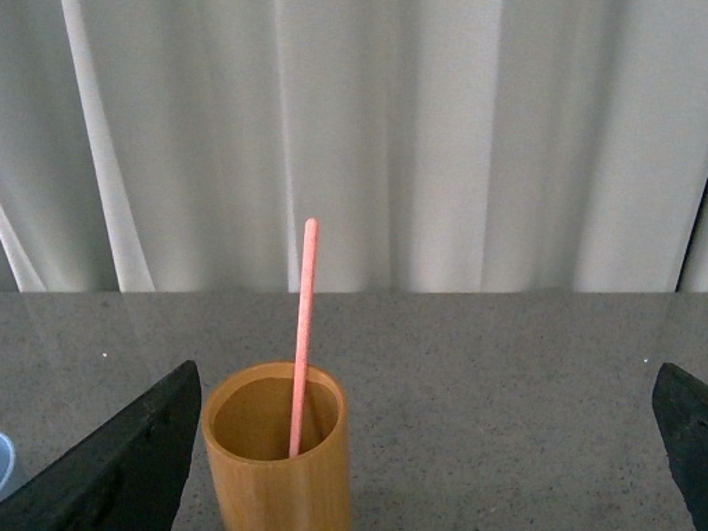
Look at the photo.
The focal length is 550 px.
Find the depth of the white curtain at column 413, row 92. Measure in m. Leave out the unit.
0.534

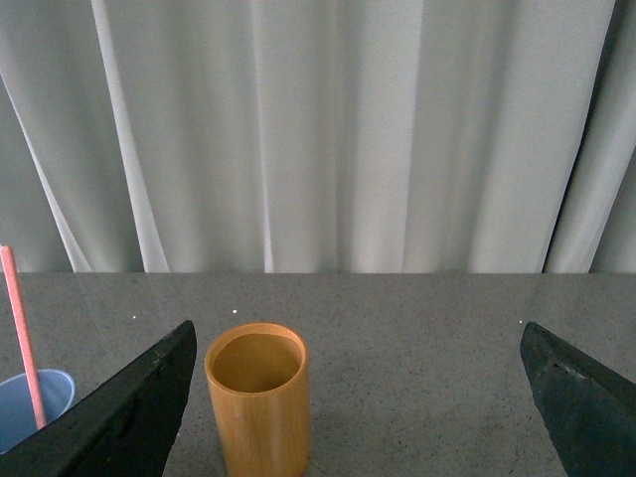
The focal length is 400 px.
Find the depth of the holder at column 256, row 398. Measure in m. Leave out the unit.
0.276

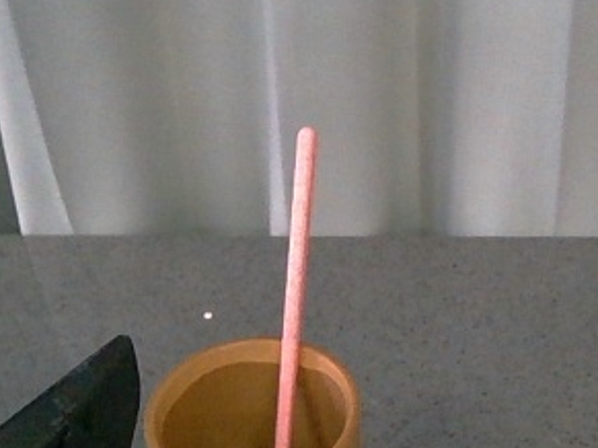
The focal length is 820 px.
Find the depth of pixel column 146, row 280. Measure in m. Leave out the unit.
0.610

